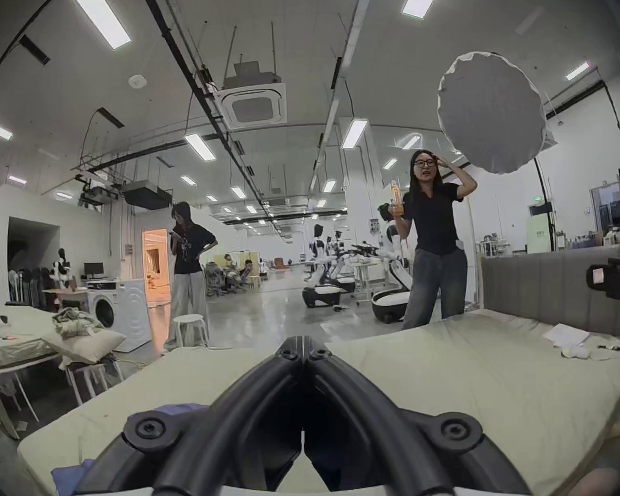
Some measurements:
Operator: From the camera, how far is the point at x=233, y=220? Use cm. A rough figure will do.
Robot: ~822 centimeters
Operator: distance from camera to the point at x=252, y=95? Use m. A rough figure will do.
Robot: ~2.65 meters
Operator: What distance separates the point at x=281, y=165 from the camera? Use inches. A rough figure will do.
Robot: ~337 inches
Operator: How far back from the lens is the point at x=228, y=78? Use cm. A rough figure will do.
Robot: ~254 centimeters
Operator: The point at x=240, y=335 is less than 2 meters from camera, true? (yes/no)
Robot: No
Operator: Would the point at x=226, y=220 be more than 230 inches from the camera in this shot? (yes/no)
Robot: Yes
